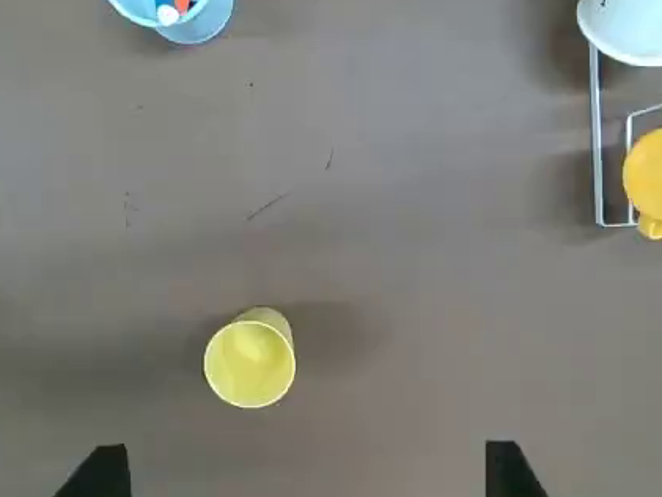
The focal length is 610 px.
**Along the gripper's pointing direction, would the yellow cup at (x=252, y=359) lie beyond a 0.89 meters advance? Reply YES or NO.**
NO.

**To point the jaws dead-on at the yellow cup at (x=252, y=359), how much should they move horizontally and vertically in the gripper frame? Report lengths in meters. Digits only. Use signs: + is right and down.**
[-0.081, 0.111]

